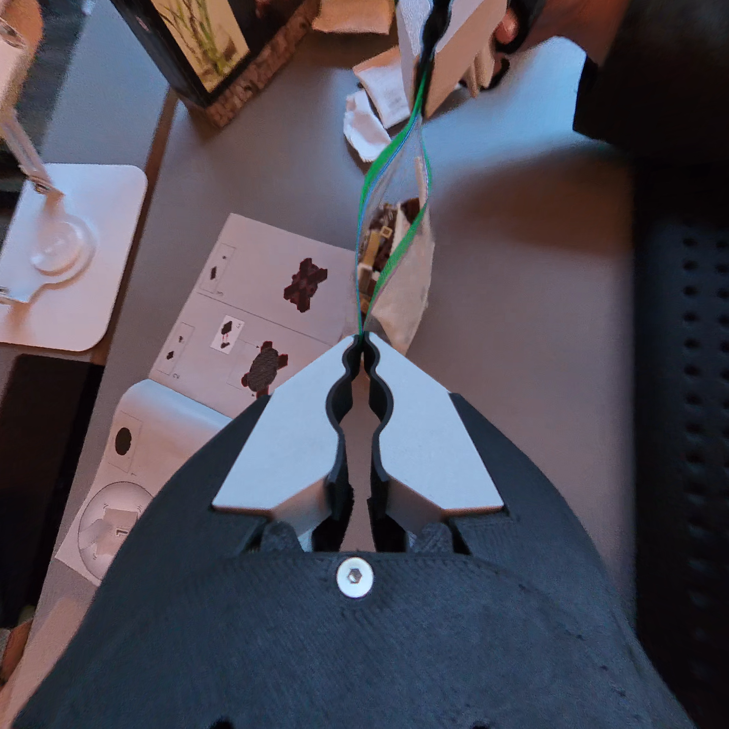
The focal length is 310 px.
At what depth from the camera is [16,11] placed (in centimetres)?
22.9

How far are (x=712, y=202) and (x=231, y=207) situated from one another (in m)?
0.44

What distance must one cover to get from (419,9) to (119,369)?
1.250 ft

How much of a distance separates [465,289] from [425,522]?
0.847 feet

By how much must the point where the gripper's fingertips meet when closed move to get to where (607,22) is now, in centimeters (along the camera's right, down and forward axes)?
(17.4, -23.0, 6.6)

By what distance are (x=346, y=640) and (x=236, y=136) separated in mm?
457

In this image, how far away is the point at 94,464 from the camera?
11.98 inches

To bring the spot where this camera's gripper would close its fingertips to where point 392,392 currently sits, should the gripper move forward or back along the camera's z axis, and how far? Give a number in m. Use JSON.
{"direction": "back", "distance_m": 0.056}

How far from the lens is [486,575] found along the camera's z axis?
1.97 inches

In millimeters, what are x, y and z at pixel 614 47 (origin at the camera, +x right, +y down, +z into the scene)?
(179, -226, 218)

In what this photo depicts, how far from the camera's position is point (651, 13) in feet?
0.67

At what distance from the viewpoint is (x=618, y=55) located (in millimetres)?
220

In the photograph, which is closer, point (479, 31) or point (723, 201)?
point (479, 31)

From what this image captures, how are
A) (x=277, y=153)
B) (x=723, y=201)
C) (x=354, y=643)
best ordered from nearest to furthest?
(x=354, y=643), (x=723, y=201), (x=277, y=153)

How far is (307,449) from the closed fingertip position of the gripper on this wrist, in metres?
0.08

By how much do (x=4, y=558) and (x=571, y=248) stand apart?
616 mm

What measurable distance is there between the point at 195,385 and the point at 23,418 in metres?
0.20

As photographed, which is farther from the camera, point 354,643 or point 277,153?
point 277,153

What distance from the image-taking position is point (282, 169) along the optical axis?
1.106 ft

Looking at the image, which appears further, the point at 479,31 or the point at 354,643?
the point at 479,31

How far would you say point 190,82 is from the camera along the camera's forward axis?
0.31m

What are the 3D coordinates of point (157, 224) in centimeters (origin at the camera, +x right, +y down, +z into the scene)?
(-23.4, -15.8, 34.6)

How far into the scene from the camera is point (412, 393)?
0.315 ft

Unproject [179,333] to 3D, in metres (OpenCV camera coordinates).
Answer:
(-0.192, -0.032, 0.317)

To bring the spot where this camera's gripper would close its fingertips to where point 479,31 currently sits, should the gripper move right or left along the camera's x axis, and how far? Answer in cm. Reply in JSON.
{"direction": "right", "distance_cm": 6.2}

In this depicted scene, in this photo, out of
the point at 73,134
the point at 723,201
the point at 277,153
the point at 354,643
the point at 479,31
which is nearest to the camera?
the point at 354,643

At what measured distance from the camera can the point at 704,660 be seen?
0.653ft
